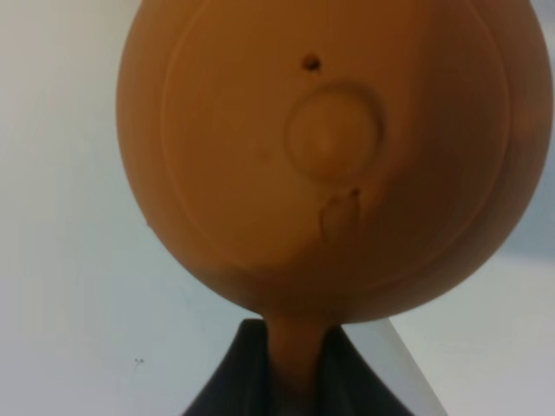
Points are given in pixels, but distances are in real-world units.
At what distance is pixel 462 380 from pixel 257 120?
0.242 m

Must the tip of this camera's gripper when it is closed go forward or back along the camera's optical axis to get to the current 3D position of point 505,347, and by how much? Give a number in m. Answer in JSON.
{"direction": "forward", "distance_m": 0.118}

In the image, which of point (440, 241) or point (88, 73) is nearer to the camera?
point (440, 241)

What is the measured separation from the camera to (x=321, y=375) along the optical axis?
0.101m

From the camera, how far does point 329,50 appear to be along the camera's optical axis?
0.272ft

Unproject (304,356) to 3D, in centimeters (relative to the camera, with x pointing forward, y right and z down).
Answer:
(10.0, 0.4, 2.8)

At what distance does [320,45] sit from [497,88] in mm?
31

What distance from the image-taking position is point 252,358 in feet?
0.326

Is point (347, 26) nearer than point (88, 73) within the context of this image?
Yes

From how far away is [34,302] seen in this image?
0.309 meters

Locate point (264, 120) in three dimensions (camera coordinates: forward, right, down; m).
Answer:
(0.086, -0.003, -0.015)

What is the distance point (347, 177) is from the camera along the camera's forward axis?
88 millimetres

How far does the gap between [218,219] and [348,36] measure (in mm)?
38

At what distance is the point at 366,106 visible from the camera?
0.085m

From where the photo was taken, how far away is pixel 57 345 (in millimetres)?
312

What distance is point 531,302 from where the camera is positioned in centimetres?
21.8

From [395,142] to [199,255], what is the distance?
0.137ft

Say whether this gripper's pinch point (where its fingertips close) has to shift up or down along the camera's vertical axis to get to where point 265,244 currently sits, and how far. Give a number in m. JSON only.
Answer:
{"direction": "up", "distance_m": 0.024}

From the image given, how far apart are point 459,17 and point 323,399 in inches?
2.80

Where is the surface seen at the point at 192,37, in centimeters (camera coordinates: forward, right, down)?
(8.5, -1.5, -2.8)

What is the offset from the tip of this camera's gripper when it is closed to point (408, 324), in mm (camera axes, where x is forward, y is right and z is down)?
(169, 67, 33)

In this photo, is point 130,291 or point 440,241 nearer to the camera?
point 440,241

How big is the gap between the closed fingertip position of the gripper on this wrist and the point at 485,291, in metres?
0.141

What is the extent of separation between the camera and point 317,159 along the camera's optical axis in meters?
0.087
